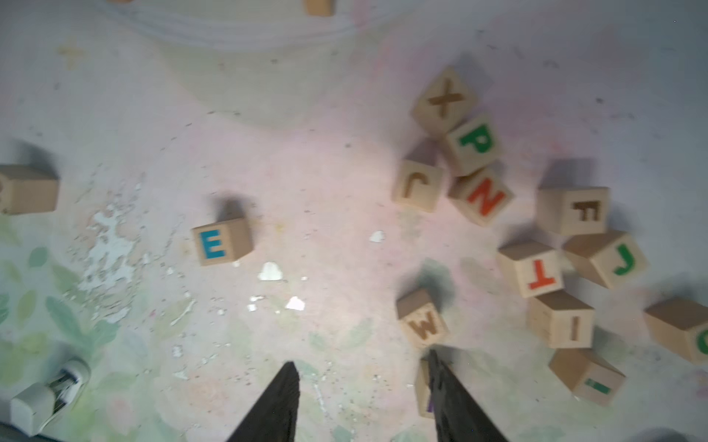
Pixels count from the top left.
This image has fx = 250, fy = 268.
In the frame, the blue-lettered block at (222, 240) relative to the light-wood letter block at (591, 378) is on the left.
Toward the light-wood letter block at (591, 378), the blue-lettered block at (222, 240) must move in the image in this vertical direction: down.
